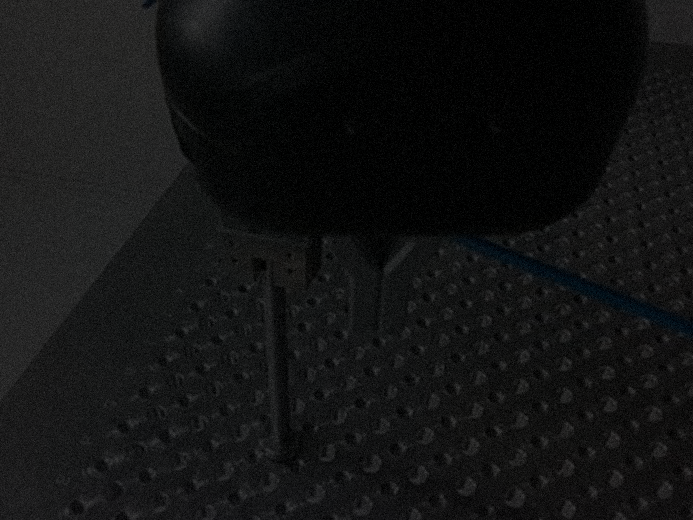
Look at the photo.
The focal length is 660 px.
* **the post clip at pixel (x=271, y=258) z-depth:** 208 millimeters
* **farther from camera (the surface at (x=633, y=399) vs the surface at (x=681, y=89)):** the surface at (x=681, y=89)
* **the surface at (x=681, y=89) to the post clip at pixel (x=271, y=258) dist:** 497 millimeters
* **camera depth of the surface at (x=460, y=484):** 278 millimeters
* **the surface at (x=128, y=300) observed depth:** 354 millimeters
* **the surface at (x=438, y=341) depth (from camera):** 343 millimeters
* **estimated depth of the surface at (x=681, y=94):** 565 millimeters
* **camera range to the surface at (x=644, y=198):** 445 millimeters
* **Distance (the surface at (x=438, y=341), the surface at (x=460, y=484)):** 83 millimeters
